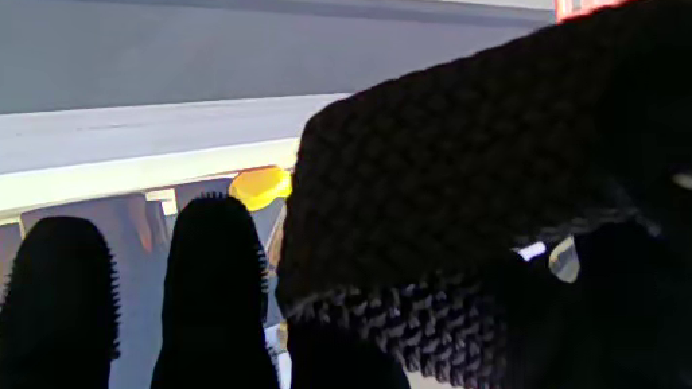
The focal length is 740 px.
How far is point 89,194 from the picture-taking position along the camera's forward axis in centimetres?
42.0

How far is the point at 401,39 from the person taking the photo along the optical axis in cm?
67.5

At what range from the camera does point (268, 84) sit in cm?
54.1

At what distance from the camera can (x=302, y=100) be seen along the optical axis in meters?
0.56

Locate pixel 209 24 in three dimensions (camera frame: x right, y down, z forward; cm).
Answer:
(-9.5, -12.0, 51.0)

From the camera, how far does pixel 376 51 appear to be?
64.1 cm

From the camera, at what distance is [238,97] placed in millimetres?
518

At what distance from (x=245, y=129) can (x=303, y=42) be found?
0.10m

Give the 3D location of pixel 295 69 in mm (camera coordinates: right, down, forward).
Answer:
(-39, -98, 565)

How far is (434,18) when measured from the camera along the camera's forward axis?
2.363 ft

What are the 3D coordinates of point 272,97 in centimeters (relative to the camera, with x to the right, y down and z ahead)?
(-5.4, -7.2, 54.0)

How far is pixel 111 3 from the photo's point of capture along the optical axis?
1.490ft

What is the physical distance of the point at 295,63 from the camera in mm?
566
